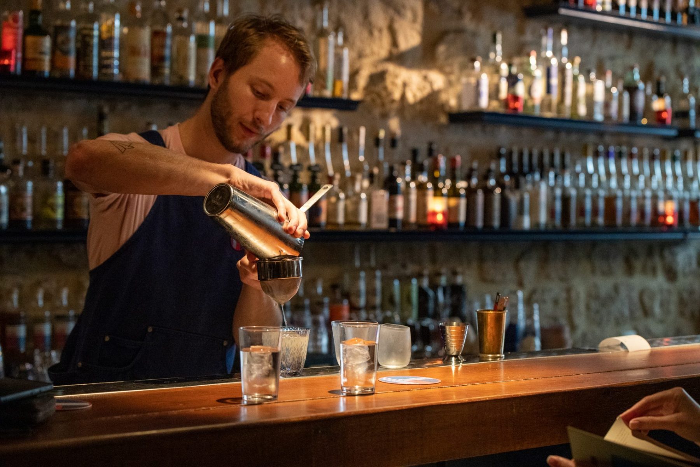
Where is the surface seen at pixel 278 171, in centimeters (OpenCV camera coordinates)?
(-28, -24, 311)

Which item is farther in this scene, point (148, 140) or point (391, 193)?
point (391, 193)

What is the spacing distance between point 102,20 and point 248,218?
6.03 feet

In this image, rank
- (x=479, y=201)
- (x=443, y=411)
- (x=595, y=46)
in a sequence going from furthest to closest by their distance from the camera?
(x=595, y=46), (x=479, y=201), (x=443, y=411)

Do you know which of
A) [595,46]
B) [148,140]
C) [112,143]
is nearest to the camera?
[112,143]

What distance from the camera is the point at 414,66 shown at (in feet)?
12.6

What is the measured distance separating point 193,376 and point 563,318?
307cm

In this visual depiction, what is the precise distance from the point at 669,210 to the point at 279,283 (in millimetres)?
3467

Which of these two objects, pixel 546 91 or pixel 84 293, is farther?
pixel 546 91

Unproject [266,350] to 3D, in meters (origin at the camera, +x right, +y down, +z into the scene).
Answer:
(-0.13, 0.18, 1.26)

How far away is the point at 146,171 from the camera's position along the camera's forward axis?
1551 mm

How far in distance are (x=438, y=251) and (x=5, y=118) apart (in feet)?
6.61

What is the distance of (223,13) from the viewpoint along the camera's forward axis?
324 centimetres

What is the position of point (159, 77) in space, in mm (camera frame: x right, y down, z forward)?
(-695, -567, 2939)

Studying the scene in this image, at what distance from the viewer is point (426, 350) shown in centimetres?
351

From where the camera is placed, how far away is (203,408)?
1216mm

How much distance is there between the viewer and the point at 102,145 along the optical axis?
161 centimetres

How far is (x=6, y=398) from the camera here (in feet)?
3.37

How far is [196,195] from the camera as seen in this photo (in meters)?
1.54

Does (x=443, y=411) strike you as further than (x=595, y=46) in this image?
No

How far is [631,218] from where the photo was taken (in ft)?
13.9

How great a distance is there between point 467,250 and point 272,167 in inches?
51.9

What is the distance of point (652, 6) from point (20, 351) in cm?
359
